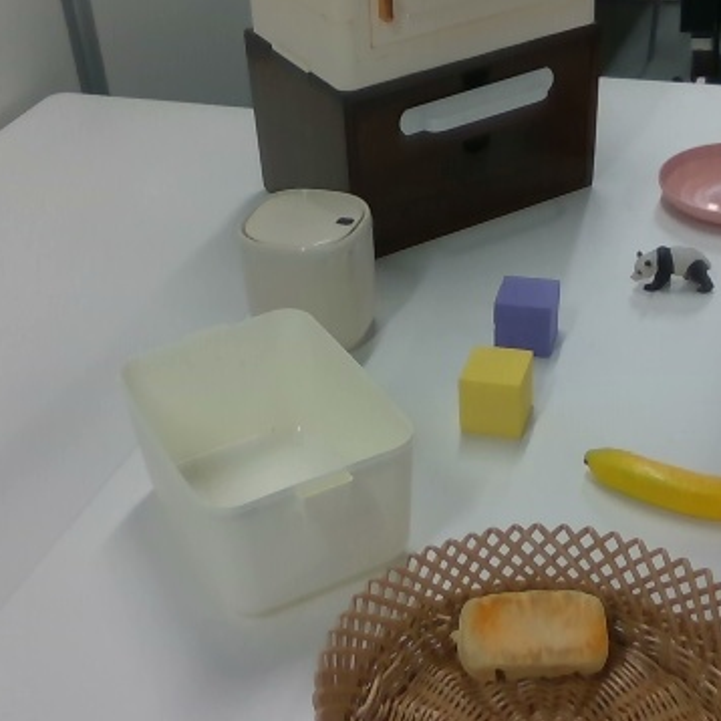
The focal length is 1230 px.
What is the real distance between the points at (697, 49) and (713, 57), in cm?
1.6
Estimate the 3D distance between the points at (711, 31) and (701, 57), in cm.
3.4
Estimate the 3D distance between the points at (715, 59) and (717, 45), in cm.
1.2
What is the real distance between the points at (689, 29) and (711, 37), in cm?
2.6
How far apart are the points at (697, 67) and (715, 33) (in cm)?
3.3
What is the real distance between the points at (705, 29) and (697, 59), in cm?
3.9
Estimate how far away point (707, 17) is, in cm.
98.6
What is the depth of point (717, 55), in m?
1.024
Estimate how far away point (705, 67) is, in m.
1.028
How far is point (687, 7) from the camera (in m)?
0.991
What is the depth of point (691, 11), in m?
1.002
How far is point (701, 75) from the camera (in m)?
1.041
